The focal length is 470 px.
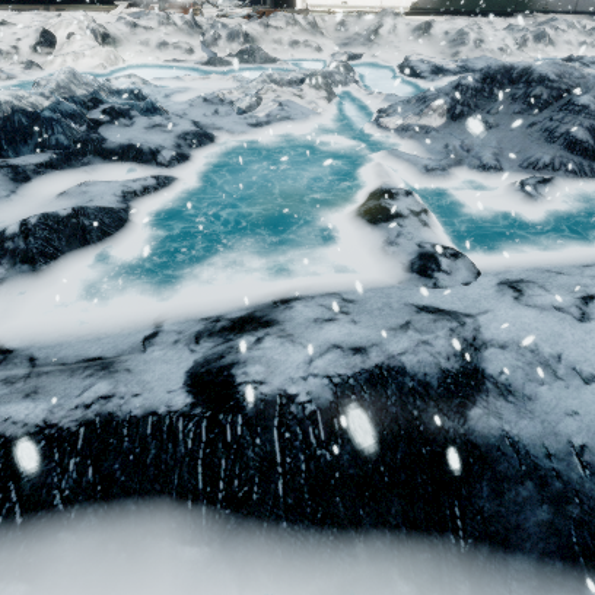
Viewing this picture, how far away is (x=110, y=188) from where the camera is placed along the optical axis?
322 inches

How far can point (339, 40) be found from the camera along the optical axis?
773 inches

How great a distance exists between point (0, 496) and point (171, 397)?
4.37ft

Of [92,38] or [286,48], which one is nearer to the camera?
[92,38]

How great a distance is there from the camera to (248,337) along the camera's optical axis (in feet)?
15.7

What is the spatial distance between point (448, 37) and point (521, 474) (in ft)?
66.9

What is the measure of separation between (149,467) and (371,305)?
270 cm

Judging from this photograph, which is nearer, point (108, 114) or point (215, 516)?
point (215, 516)

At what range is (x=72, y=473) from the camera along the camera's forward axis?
3.85 m

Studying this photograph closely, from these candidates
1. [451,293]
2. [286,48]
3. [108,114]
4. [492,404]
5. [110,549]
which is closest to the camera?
[110,549]

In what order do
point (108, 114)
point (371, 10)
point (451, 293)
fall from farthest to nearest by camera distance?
point (371, 10)
point (108, 114)
point (451, 293)

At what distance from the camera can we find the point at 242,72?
54.7 ft

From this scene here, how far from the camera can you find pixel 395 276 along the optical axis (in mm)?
6068

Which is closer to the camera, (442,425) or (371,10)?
(442,425)

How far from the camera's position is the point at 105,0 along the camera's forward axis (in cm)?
2103

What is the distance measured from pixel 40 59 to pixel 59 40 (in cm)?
154

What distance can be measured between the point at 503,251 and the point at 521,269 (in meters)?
0.82

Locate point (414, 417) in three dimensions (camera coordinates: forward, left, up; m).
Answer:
(3.85, -1.01, -1.01)

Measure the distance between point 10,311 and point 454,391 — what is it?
5078 millimetres

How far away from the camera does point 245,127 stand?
10.9 m

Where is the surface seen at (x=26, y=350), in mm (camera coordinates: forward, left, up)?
(5103, 2679, -531)

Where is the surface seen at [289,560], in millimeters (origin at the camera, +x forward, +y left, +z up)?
(3349, 36, -1857)

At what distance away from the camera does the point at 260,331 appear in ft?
15.9
